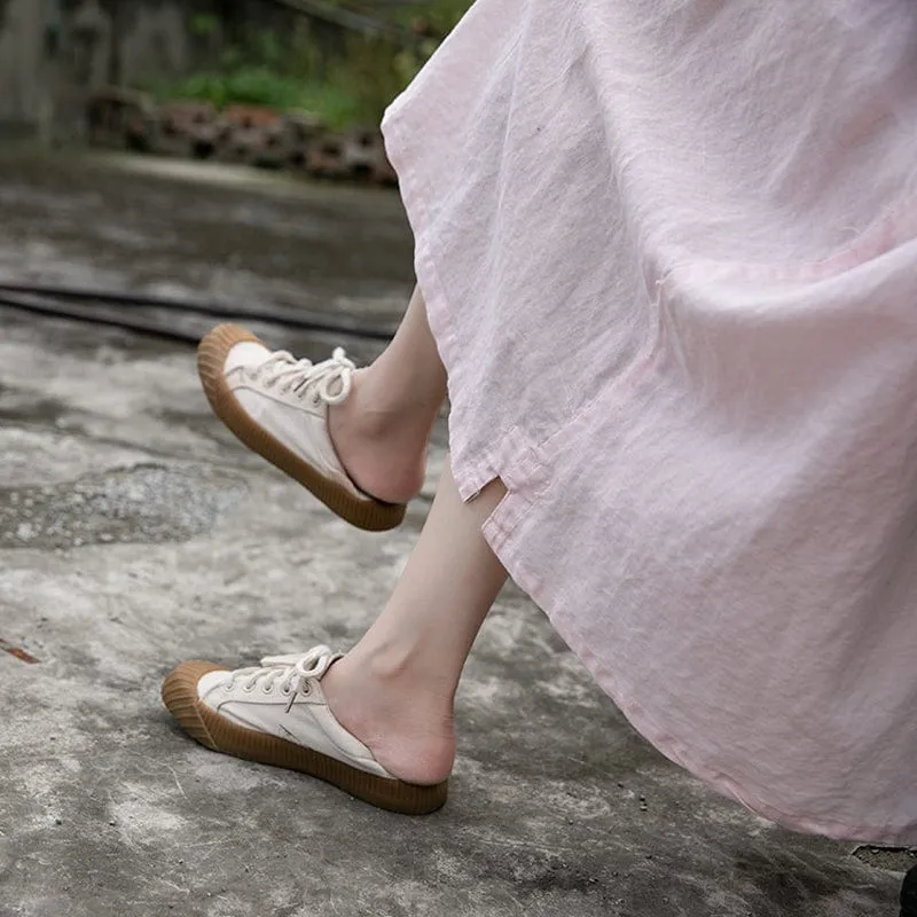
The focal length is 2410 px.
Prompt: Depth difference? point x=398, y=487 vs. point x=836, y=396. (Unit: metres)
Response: Something like 0.59m.

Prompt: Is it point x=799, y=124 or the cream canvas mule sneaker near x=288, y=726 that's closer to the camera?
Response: Point x=799, y=124 is closer to the camera.

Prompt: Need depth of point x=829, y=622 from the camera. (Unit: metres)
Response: Around 1.61m.

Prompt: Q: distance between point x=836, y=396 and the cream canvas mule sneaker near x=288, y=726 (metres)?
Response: Around 0.61m, point to point.

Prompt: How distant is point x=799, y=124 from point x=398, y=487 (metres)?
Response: 0.64m or so.

